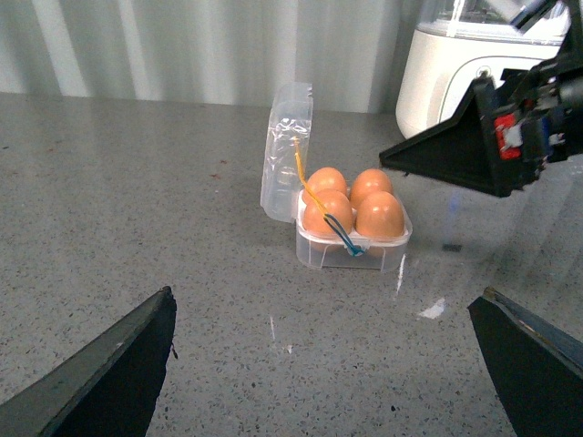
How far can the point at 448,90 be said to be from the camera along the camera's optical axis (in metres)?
0.464

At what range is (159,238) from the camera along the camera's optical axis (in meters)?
0.347

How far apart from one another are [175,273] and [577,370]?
0.282 meters

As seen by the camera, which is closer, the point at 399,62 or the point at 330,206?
the point at 330,206

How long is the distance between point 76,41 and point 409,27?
639 mm

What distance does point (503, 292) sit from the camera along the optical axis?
1.007 ft

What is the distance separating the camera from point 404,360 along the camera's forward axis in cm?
24.4

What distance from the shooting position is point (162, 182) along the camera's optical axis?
446 mm

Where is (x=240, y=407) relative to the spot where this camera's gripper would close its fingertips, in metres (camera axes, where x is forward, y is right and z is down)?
(0.110, -0.039, 0.086)

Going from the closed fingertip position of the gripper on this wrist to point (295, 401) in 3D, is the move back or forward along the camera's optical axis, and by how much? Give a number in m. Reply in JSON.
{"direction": "forward", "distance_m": 0.114}

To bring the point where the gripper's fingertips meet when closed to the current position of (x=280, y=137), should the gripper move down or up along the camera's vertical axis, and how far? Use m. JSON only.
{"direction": "up", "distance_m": 0.085}

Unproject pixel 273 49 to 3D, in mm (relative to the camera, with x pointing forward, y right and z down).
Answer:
(702, -33, -339)

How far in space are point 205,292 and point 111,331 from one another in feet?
0.702

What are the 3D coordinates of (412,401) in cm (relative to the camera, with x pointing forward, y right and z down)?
(22.0, 7.4, 10.8)

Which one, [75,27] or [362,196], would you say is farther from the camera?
[75,27]

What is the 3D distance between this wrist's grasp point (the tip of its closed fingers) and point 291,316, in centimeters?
17.8

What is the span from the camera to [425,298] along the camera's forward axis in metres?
0.297

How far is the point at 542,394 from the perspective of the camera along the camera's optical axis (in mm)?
77

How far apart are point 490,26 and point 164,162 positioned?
461 millimetres

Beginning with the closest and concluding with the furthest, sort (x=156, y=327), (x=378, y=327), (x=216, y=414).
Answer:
(x=156, y=327) → (x=216, y=414) → (x=378, y=327)

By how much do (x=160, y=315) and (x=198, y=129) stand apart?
1.883 ft

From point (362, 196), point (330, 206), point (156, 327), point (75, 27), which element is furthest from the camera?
point (75, 27)

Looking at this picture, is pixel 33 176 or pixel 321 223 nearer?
pixel 321 223

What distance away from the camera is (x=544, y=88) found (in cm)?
19.8

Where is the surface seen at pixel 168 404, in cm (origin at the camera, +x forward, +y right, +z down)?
(21.0, -7.2, 10.5)

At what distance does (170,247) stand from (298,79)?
0.518 m

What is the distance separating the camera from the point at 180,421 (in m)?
0.203
